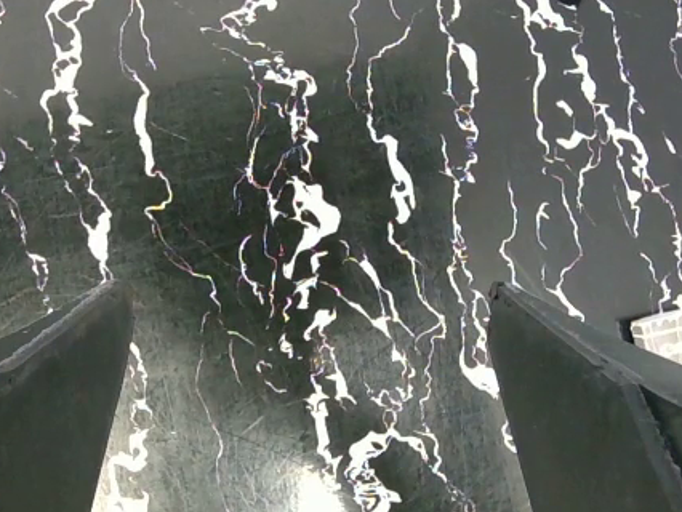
Where along the depth axis is the surface at 60,106, counting from the camera?
35.4 centimetres
The surface at 56,356 or the surface at 466,426: which one is farther away from the camera?
the surface at 466,426
From this vantage point, how far off is the surface at 180,98?
36.1 centimetres
How far is it from the surface at 56,356 over to the surface at 263,213?
26.2 centimetres
Report the depth value at the surface at 263,213.
36.5 centimetres
Could you figure out which of the surface at 511,164 and the surface at 573,360 is farther away?
the surface at 511,164
